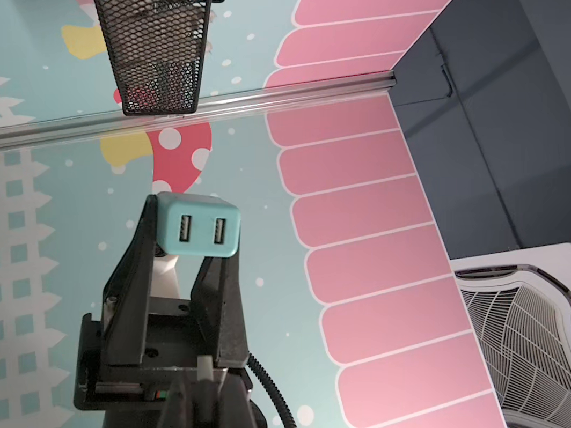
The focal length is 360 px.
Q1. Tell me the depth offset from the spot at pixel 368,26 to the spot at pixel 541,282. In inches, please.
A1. Taking the spot at pixel 368,26 as the reference, the spot at pixel 541,282 is farther away by 48.5 inches.

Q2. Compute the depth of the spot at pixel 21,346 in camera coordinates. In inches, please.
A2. The estimated depth of the spot at pixel 21,346 from the camera is 21.7 inches.

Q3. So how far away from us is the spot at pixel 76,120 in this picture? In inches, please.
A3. The range from the camera to the spot at pixel 76,120 is 25.2 inches.

